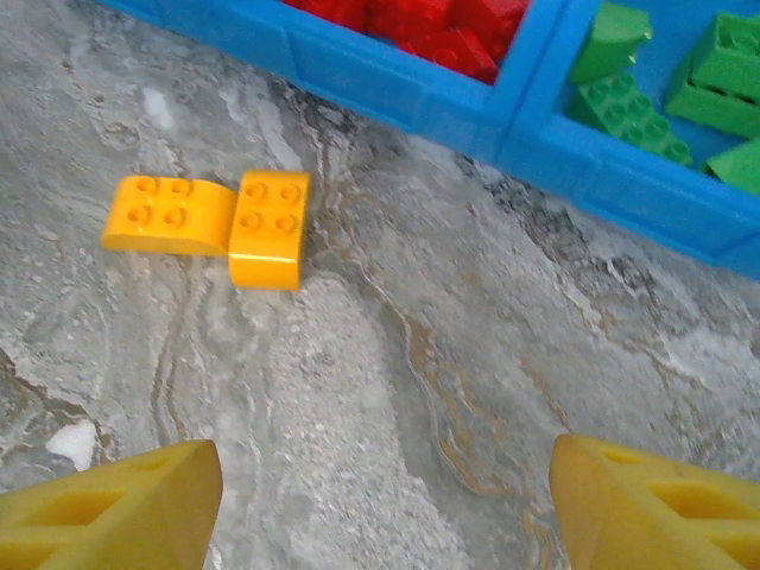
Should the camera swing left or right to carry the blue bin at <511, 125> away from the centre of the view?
Left
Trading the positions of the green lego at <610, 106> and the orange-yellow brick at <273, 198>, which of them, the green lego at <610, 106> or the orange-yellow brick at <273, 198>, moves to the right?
The orange-yellow brick
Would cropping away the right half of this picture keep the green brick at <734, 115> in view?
No
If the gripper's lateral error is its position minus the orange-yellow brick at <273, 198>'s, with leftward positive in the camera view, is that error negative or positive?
Negative
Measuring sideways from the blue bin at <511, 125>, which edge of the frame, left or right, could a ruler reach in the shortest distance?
Right
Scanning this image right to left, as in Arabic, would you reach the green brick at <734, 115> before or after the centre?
Before
